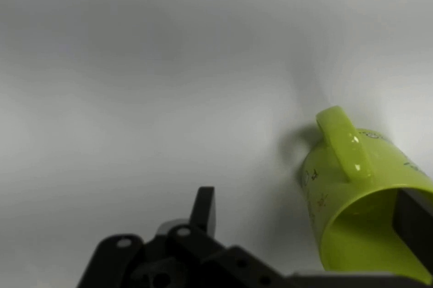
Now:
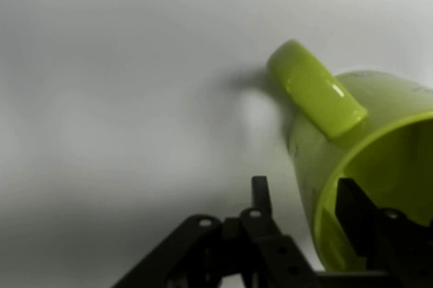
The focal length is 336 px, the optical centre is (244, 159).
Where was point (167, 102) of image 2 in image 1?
out of view
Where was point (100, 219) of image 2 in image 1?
out of view
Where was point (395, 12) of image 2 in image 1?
out of view
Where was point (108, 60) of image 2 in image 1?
out of view
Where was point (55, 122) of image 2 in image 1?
out of view
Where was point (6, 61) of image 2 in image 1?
out of view
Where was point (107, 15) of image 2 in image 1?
out of view
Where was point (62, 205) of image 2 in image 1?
out of view
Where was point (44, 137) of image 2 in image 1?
out of view
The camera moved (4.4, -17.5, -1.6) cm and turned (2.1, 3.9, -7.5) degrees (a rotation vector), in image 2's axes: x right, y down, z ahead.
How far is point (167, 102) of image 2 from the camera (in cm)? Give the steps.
Same point in image 1: out of view, so can't triangulate
Depth by eye ~ 20.9 cm
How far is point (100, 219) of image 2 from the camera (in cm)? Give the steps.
Same point in image 1: out of view, so can't triangulate
Depth by eye ~ 24.3 cm
